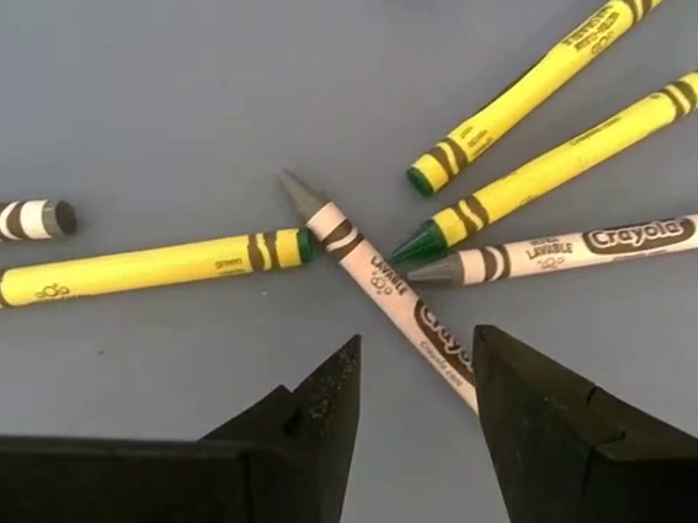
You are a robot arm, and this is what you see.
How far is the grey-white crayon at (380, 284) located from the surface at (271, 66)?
5.8cm.
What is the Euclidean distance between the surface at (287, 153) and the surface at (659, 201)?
9.7cm.
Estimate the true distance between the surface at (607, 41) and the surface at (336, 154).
7.2cm.
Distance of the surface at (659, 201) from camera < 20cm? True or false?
True.
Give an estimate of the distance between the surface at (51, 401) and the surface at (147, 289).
3.5cm.
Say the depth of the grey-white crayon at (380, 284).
11.1cm.
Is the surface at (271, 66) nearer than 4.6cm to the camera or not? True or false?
False.
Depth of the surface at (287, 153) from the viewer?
11.4cm.
